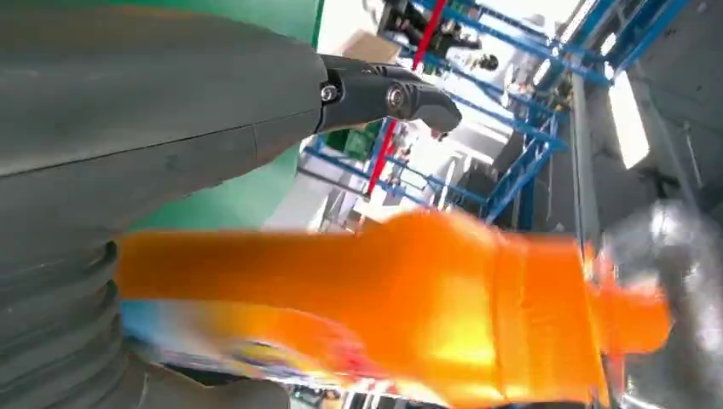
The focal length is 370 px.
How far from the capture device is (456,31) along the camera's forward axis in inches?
152.55

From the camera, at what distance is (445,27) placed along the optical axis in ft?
12.654

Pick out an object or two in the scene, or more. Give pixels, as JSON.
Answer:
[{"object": "detergent bottle", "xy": [408, 314]}]
